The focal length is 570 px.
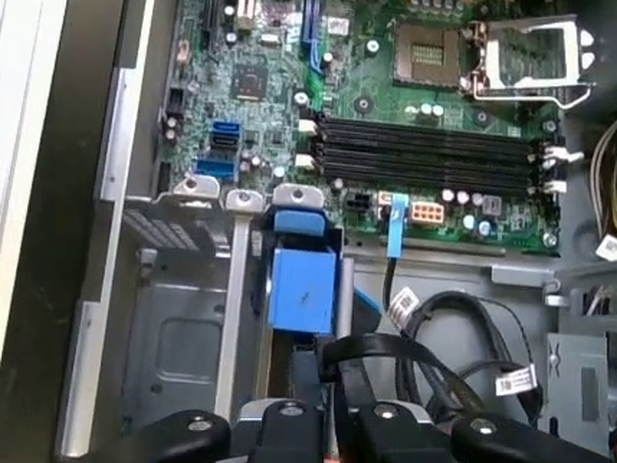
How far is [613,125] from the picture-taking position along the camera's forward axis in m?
0.360

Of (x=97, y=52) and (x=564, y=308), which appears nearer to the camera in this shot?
(x=97, y=52)

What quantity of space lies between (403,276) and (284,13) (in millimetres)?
183

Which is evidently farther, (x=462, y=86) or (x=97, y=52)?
(x=462, y=86)

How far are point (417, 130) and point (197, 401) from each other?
0.210m

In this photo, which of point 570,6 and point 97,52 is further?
point 570,6

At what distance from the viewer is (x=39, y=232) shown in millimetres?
169

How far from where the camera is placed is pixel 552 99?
13.76 inches

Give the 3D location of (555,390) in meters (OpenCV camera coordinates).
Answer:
(0.126, 0.081, 0.295)

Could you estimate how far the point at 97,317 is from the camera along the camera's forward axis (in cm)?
17.3

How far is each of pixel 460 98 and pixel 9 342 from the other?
0.296 m

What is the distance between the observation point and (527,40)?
1.211 feet

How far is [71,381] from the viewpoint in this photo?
16.8 centimetres

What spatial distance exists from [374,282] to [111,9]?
22.5 centimetres

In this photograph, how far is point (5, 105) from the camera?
0.352 meters

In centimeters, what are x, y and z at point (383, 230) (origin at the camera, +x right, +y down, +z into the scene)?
(4.5, -0.1, 34.3)

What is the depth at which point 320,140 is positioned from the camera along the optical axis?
0.340 meters
